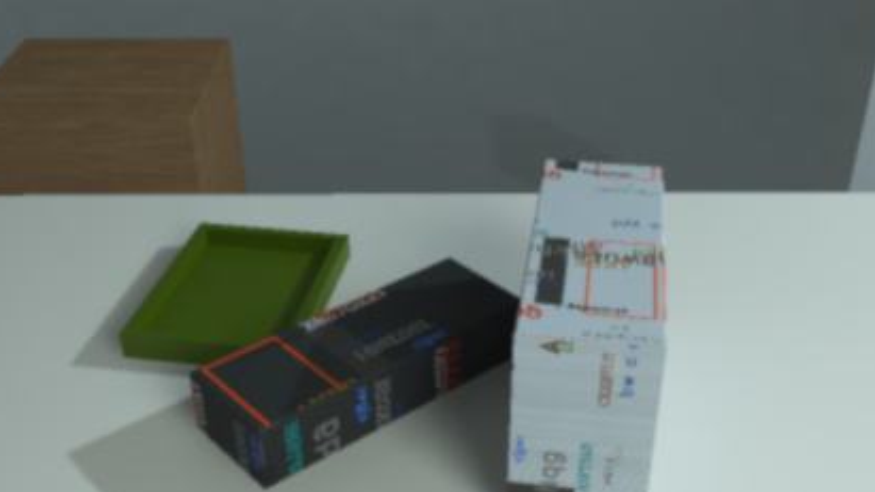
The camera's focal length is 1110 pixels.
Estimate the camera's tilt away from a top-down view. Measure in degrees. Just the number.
60
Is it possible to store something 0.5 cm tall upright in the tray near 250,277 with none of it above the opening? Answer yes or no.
yes
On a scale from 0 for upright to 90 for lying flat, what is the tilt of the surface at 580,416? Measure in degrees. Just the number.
0
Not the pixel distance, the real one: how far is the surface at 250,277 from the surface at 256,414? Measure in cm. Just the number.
16.8
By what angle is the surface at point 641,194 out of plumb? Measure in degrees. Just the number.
90
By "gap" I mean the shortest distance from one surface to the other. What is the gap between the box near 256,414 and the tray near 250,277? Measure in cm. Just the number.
0.6
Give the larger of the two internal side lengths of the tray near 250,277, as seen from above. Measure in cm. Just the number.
11.1
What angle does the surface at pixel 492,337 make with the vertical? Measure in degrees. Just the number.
0
